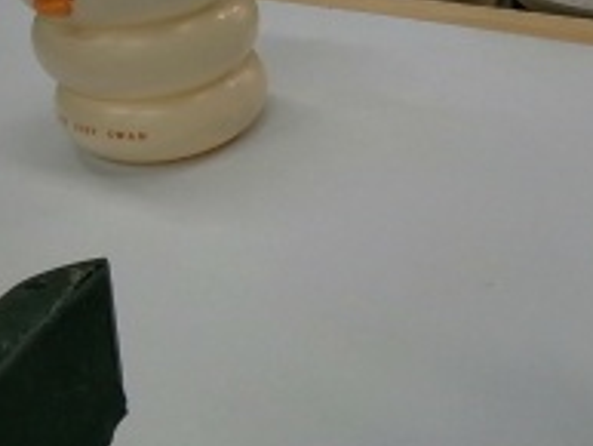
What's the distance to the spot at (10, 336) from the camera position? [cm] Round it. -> 7
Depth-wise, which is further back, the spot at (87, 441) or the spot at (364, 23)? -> spot at (364, 23)
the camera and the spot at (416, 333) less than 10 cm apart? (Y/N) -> N
